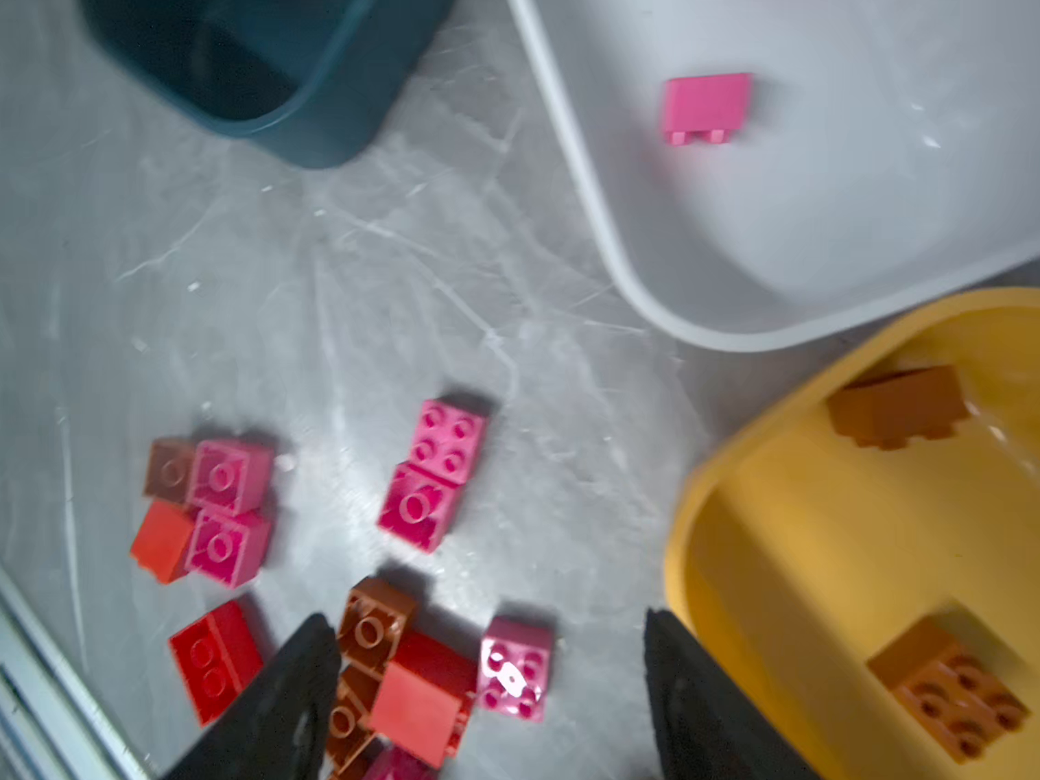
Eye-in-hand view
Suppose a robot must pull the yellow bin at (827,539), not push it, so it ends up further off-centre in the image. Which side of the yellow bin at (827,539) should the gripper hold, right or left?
right
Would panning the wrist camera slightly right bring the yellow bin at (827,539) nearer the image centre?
yes
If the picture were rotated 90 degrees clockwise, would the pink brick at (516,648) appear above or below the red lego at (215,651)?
below
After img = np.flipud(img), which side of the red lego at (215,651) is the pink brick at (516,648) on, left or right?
right
